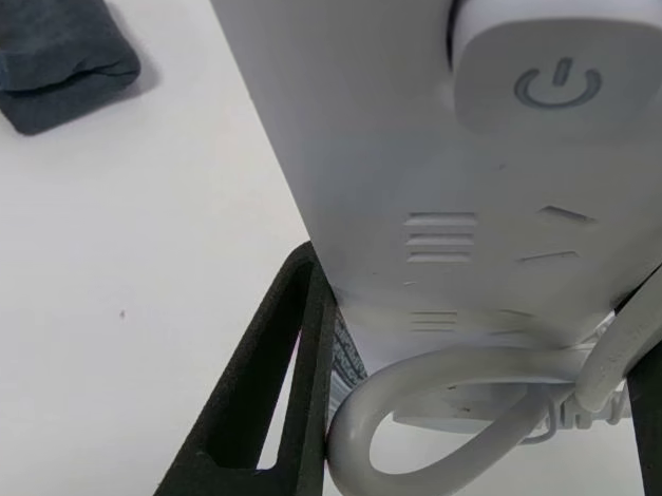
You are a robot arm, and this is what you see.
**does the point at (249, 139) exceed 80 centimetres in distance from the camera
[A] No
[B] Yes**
[A]

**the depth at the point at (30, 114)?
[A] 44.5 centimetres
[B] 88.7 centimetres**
[A]

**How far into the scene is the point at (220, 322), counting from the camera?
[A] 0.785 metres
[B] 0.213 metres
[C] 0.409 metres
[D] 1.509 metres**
[C]

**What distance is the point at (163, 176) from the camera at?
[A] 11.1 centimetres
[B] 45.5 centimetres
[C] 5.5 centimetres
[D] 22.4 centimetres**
[B]

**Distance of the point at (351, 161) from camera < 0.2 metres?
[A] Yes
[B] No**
[A]

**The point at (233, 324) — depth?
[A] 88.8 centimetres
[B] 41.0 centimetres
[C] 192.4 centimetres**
[B]

